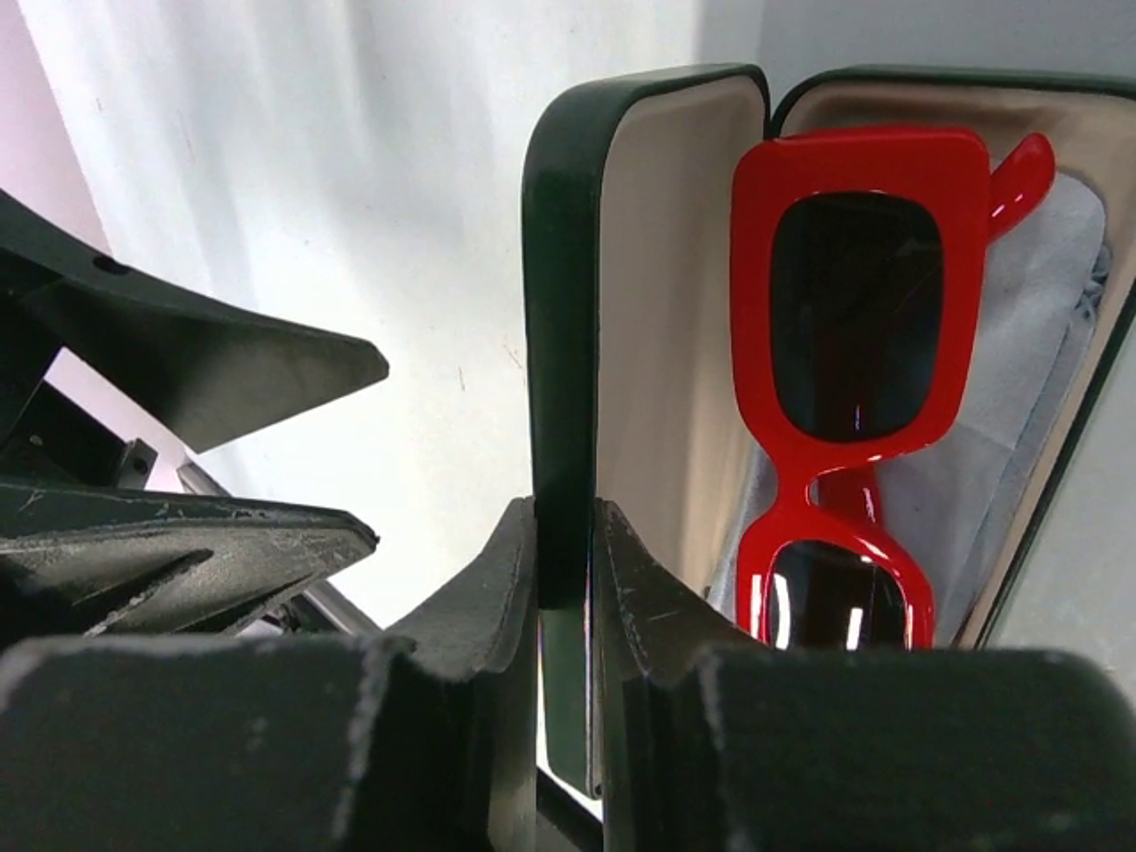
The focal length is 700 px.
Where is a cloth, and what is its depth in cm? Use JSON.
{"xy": [952, 496], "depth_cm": 16.2}
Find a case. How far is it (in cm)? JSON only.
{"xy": [632, 155], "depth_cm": 11.0}
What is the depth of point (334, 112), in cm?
27.7
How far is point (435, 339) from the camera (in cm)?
29.0
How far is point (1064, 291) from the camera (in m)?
0.131
